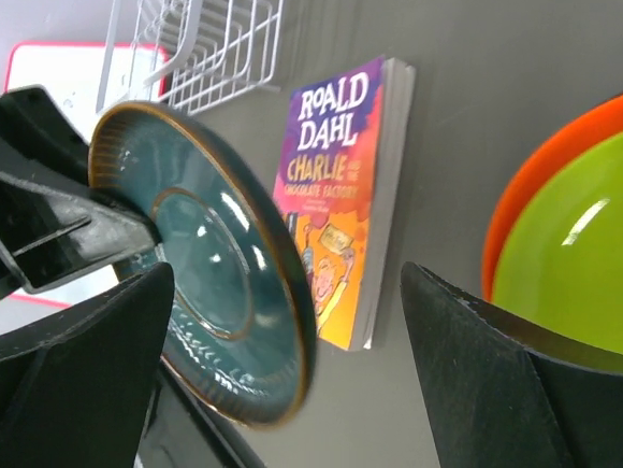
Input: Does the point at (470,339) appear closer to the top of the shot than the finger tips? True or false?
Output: False.
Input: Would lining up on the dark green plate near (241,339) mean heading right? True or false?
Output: False.
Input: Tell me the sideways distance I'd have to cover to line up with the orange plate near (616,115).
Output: Right: 135 millimeters.
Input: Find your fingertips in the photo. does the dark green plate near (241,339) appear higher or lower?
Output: Lower.
